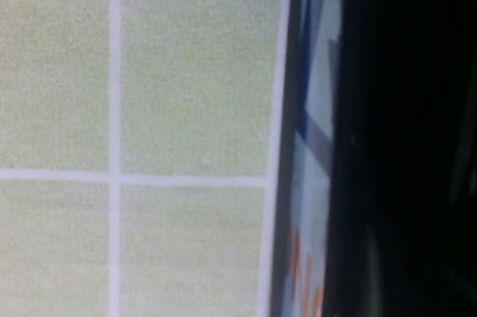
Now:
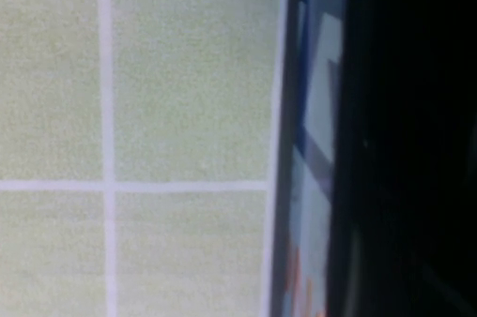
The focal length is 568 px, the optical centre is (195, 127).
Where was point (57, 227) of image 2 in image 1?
[64, 216]
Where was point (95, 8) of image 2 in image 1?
[106, 6]
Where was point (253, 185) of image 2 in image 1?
[253, 181]
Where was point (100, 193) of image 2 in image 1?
[106, 184]
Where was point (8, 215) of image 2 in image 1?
[18, 202]
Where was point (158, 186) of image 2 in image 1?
[161, 179]
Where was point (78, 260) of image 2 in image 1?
[82, 249]
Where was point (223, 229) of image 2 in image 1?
[223, 223]
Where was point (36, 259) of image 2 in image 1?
[42, 246]
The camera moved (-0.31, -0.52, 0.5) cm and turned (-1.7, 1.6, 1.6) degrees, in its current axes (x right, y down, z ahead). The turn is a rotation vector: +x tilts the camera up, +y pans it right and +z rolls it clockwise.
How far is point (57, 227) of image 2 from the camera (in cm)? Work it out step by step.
Match in image 1: (64, 216)
Lens distortion: small
With the camera's turn undone = (64, 216) rotated by (1.7, -1.6, -1.6) degrees = (50, 203)
Parallax in y = 203 - 227 = -24 px
Pixels from centre = 203 - 127 = 76 px
Depth = (focal length · move down - pixels from centre · move ahead) / parallax = (568 · (-0.52) - 76 · 0.5) / (-24) = (-295.36 - 38) / (-24) = -333.36 / (-24) = 13.9 cm
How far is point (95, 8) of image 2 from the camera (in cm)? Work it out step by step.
Match in image 1: (106, 6)
Lens distortion: small
With the camera's turn undone = (106, 6) rotated by (1.7, -1.6, -1.6) degrees = (85, -10)
Parallax in y = -10 - 8 = -18 px
Pixels from centre = -10 - 127 = -137 px
Depth = (focal length · move down - pixels from centre · move ahead) / parallax = (568 · (-0.52) - (-137) · 0.5) / (-18) = (-295.36 - (-68.5)) / (-18) = -226.86 / (-18) = 12.6 cm
